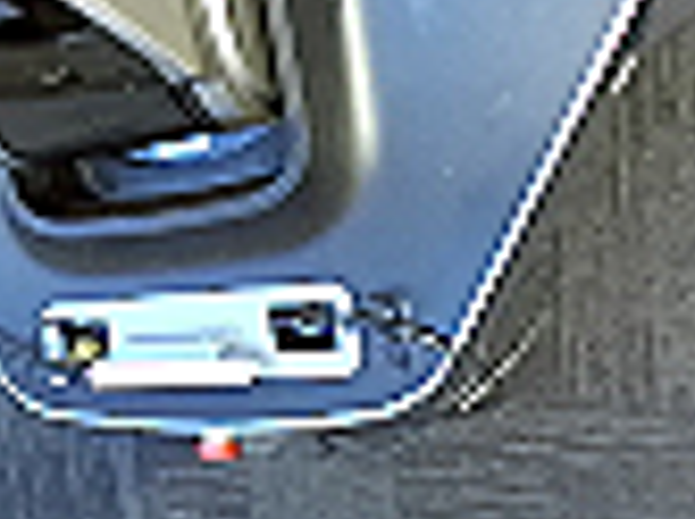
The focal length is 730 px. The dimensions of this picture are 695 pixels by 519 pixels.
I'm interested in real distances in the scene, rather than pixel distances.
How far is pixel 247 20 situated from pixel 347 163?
9.7 centimetres

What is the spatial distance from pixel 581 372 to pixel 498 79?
38.9 cm

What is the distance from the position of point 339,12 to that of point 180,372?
225mm

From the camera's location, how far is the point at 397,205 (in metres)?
0.415

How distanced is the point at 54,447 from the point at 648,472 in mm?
654

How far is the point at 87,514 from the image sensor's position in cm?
89.8

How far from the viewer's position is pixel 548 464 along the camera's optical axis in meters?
0.735

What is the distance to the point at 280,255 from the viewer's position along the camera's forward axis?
1.421ft

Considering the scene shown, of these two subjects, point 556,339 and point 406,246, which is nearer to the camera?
point 406,246

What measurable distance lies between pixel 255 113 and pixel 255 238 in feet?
0.260

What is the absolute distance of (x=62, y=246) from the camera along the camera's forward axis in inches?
18.64

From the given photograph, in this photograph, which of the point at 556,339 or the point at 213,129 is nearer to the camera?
the point at 213,129

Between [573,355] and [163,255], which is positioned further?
[573,355]

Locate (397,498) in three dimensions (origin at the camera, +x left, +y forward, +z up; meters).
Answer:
(-0.047, 0.782, -0.243)

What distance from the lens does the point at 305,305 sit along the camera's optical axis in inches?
17.05

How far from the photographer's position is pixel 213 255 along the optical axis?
17.46 inches

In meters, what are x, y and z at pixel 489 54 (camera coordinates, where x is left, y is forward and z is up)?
(-0.072, 0.393, 0.106)

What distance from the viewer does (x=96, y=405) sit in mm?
476

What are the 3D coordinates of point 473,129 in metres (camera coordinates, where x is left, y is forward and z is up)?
(-0.064, 0.400, 0.068)

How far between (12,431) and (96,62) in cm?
75.3

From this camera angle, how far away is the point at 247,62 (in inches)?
14.53
